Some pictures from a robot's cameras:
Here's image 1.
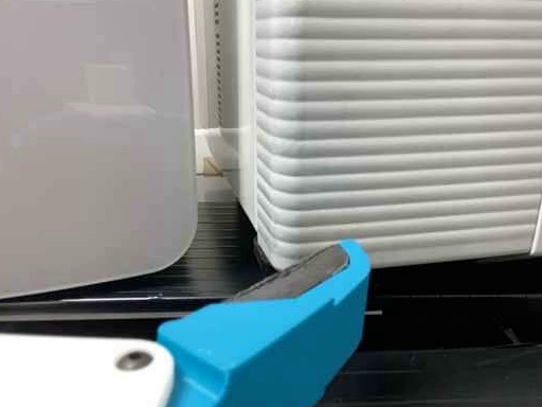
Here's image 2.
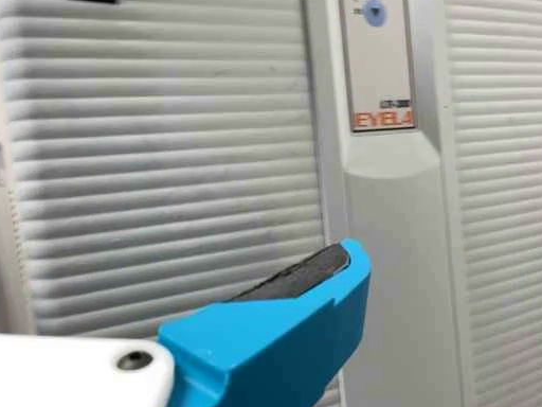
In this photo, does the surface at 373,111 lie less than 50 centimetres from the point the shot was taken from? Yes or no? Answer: yes
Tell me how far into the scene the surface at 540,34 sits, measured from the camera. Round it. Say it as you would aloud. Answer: twenty-four centimetres
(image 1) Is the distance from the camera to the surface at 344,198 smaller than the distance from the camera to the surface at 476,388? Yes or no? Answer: yes
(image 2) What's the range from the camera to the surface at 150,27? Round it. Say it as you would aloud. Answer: eighteen centimetres
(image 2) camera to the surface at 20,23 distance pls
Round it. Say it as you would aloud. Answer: sixteen centimetres
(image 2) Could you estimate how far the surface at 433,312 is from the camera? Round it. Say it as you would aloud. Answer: twenty-two centimetres
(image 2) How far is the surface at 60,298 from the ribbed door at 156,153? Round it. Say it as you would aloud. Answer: six centimetres
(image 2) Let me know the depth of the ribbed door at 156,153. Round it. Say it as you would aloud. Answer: eighteen centimetres
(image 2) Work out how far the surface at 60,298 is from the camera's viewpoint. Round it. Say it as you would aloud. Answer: seventeen centimetres
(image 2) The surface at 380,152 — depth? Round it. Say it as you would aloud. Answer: twenty-one centimetres
